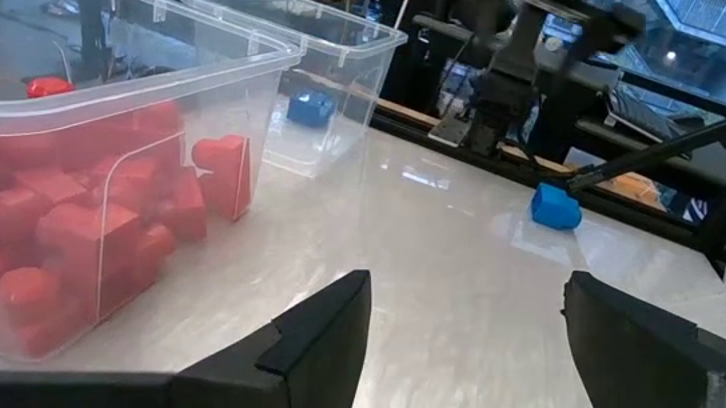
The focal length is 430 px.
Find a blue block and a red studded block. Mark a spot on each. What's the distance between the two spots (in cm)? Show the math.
Blue block: pixel (554, 208), depth: about 53.6 cm
Red studded block: pixel (184, 210), depth: about 29.9 cm
Gap in the image plane: about 33.3 cm
Depth gap = 53.6 - 29.9 = 23.7 cm
Total distance = sqrt(gap in the image plane^2 + depth gap^2) = sqrt(33.3^2 + 23.7^2) = 40.9 cm
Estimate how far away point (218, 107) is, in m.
0.280
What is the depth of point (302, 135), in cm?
45.5
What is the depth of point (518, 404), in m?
0.291
